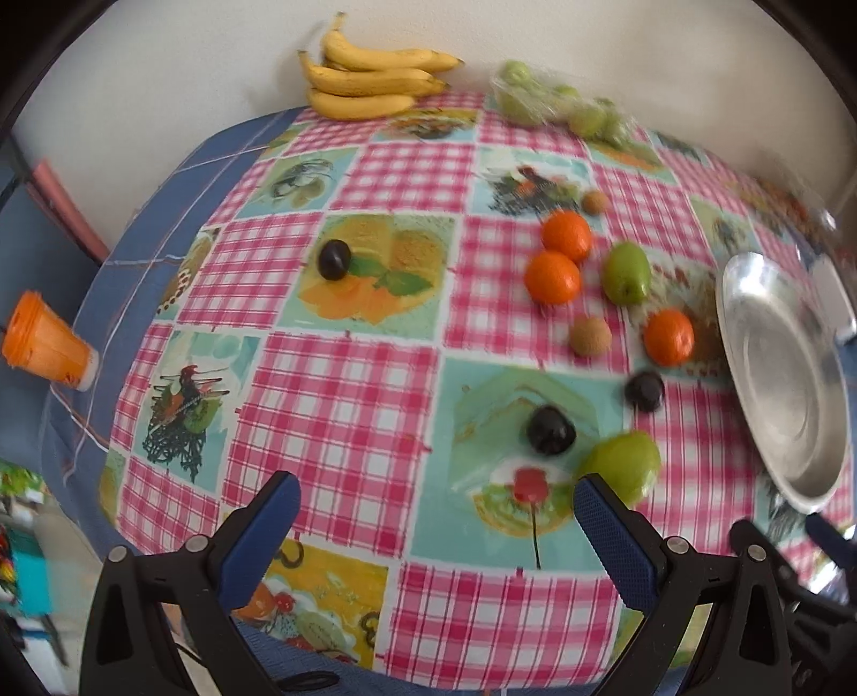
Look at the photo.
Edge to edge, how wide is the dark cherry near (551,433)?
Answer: 21 mm
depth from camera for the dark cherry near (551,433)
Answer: 146 mm
